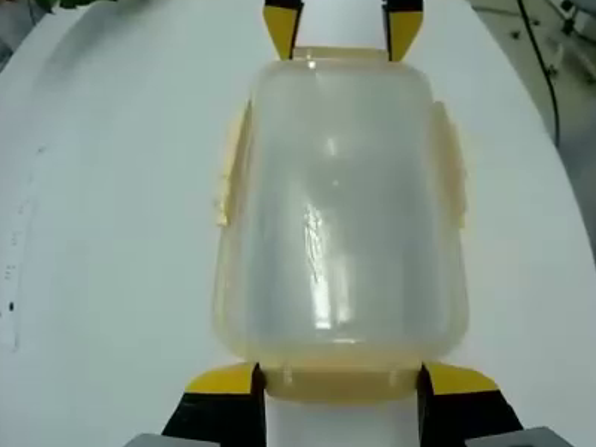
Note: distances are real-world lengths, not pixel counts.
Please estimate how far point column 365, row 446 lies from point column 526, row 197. 22.6 centimeters
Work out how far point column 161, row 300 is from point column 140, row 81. 26.9 centimeters
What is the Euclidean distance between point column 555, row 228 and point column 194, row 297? 29.0 centimeters
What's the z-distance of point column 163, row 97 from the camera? 30.6 centimeters
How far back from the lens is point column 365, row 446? 16.5 centimeters
